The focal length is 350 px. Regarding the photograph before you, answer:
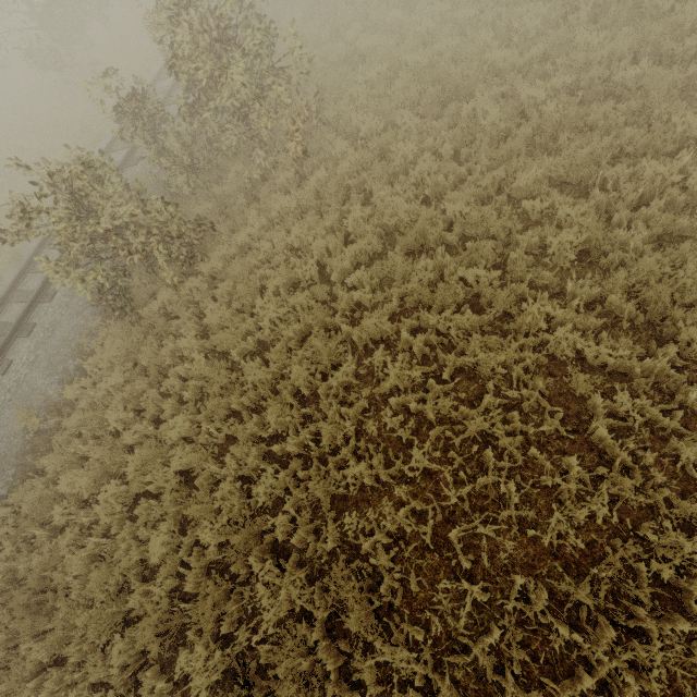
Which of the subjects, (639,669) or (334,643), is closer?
(639,669)

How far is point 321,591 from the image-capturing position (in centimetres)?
477

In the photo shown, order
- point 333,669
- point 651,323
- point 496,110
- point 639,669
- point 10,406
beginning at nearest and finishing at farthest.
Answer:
1. point 639,669
2. point 333,669
3. point 651,323
4. point 496,110
5. point 10,406

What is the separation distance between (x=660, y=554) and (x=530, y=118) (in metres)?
7.93

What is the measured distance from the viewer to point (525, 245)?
5.82 meters

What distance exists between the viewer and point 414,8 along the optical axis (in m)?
10.9

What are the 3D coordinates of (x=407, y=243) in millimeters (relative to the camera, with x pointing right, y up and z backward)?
(1060, 1878, -6227)

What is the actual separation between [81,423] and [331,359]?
583 cm

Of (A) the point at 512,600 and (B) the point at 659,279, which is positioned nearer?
(A) the point at 512,600

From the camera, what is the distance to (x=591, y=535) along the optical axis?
411cm

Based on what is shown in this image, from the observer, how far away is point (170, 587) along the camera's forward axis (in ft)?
17.6

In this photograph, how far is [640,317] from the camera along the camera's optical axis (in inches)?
189

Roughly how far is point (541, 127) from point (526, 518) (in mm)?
7320

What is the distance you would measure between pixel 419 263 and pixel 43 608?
8.91 meters

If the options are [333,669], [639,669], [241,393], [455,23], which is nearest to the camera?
[639,669]

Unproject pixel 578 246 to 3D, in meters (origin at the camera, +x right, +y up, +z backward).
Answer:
(3.77, 1.67, -5.71)

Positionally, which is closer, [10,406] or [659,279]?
[659,279]

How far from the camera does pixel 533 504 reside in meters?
4.46

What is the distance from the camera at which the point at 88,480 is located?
21.6 ft

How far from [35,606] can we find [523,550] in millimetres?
7672

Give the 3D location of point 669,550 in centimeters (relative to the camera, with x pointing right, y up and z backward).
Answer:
(347, -218, -377)

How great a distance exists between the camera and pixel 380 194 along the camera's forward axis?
743 cm

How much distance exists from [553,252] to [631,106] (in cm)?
319
